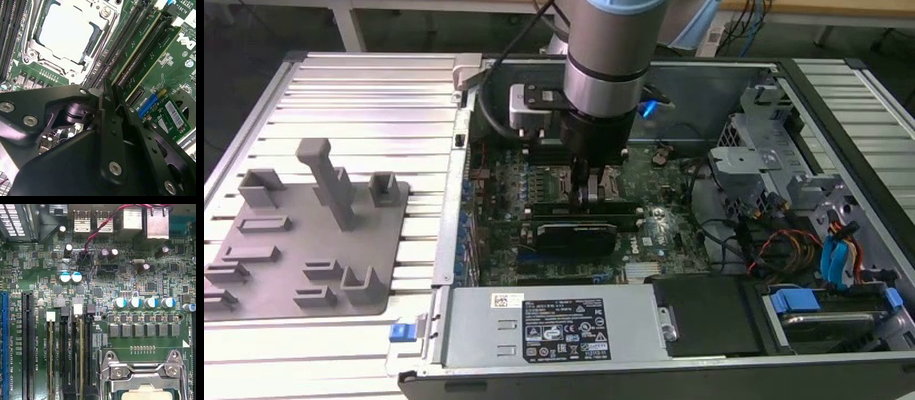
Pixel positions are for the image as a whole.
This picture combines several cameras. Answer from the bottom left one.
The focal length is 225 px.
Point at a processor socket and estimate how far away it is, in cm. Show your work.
Position in the image: (146, 391)
Edge pixels: (100, 387), (186, 387)
Size in the image = 186 - 100 = 86 px
Physical size ≈ 7.2 cm
Depth = focal length * physical size / size in the image = 225 * 7.2 / 86 = 18.8 cm
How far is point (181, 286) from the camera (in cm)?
19.2
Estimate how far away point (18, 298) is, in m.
0.184
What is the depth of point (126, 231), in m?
0.168
